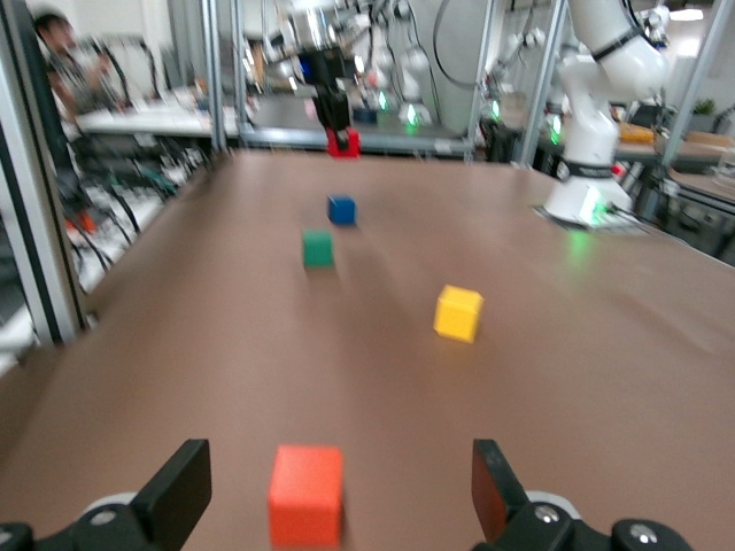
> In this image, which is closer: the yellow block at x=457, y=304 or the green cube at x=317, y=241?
yellow block
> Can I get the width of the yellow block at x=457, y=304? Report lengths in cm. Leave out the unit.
5.5
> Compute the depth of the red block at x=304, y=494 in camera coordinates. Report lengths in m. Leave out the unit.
0.308
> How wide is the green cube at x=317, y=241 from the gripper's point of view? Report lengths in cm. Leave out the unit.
4.9
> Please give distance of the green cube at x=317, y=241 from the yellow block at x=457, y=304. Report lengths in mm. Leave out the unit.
287
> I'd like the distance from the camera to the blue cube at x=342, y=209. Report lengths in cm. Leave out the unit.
97.7
